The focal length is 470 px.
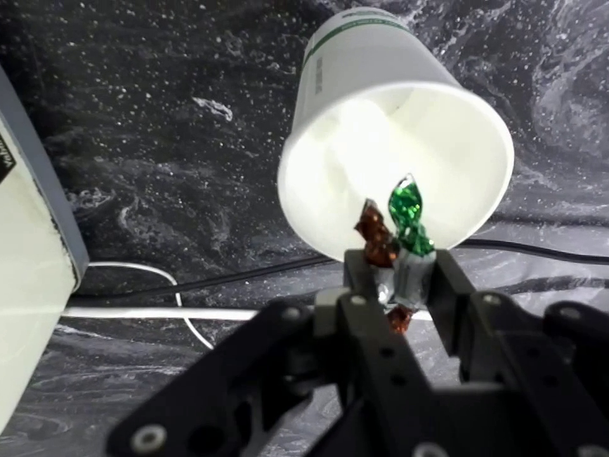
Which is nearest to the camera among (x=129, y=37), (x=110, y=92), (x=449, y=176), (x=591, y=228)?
(x=449, y=176)

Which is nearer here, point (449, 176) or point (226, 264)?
point (449, 176)

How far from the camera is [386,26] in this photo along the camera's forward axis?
0.690ft

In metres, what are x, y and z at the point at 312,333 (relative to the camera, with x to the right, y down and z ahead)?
(0.002, 0.027, 0.120)

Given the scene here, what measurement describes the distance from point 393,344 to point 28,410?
0.55 m

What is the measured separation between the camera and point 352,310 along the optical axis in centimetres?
12.2

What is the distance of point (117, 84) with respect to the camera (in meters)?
0.26

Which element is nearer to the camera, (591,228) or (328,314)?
(328,314)

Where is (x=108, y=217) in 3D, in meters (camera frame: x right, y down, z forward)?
(-0.134, -0.008, 0.321)

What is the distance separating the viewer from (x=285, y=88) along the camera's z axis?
264mm

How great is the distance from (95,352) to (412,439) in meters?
0.43

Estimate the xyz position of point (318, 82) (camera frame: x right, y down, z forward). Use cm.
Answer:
(0.5, -5.5, 17.6)

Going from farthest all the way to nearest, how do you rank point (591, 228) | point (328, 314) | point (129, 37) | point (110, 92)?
point (591, 228)
point (110, 92)
point (129, 37)
point (328, 314)

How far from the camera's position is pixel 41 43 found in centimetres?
24.0

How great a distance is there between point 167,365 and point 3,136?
11.25 inches

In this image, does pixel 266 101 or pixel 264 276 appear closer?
pixel 266 101

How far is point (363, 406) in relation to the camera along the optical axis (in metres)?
0.09

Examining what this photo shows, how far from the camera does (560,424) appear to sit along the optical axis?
2.93 inches

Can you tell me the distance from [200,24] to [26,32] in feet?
0.28

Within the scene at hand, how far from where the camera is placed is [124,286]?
1.220 ft

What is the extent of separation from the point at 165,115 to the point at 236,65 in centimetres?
5.3

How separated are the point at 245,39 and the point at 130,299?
23.7cm

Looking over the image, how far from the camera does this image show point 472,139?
182 millimetres
